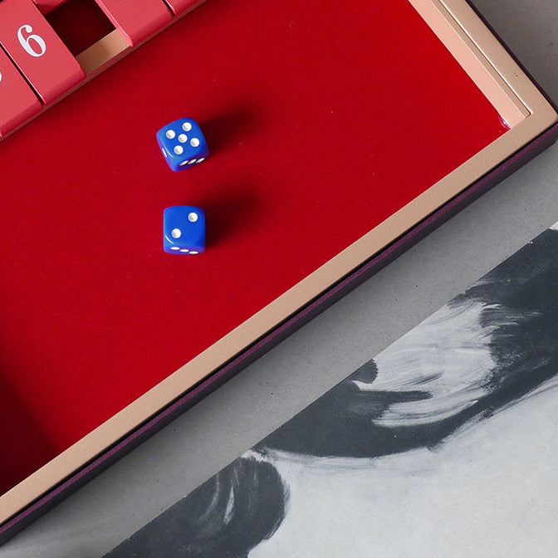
**Question:** Estimate how far from the lens the blue die near 182,144 is.
1. 57.3 centimeters
2. 11.7 centimeters
3. 19.8 centimeters
4. 33.7 centimeters
**Answer:** 1

**Question:** Estimate how far from the lens pixel 496,433 is.
1. 58.3 centimeters
2. 99.0 centimeters
**Answer:** 1

**Question:** depth from camera for pixel 28,55
1. 125.8 centimeters
2. 57.8 centimeters
3. 85.3 centimeters
**Answer:** 2

**Question:** What's the distance from my viewpoint to pixel 28,354?
1. 36.6 centimeters
2. 57.7 centimeters
**Answer:** 2

**Question:** What's the distance from my viewpoint to pixel 27,92?
1. 36.5 centimeters
2. 57.8 centimeters
3. 23.1 centimeters
**Answer:** 2

